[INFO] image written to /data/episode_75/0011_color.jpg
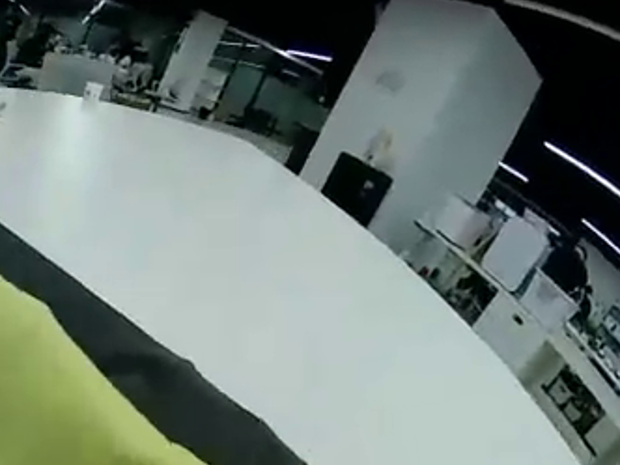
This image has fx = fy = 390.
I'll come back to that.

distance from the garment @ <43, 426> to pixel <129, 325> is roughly 7.6 in
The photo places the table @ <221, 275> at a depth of 18.1 in.
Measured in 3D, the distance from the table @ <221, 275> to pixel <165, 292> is 3.7 in.
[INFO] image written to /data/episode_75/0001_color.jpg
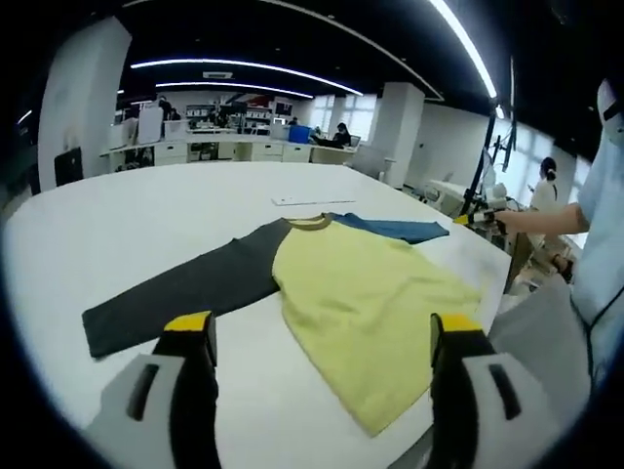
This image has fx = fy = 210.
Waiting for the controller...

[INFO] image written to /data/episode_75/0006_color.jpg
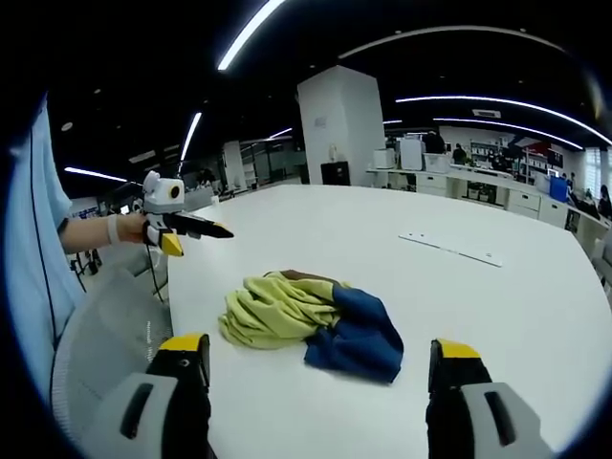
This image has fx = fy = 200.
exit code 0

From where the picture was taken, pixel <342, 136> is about 101.5 in away.
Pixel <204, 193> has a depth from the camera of 86.1 in.
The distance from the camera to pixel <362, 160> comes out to 108.7 in.
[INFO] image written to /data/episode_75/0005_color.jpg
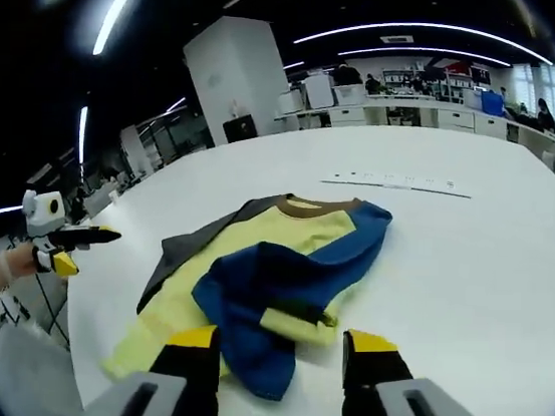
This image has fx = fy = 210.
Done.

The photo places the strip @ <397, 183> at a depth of 13.1 in.
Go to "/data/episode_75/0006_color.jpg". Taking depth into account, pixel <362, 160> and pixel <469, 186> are 114.9 in apart.
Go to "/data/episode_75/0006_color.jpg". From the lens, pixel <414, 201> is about 32.2 in away.
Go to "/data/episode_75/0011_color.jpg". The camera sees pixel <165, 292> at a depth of 14.7 in.
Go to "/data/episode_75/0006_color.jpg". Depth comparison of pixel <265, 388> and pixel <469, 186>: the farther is pixel <469, 186>.
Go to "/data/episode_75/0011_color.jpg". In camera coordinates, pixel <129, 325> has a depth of 11.8 in.
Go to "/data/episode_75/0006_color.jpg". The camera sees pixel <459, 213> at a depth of 24.4 in.
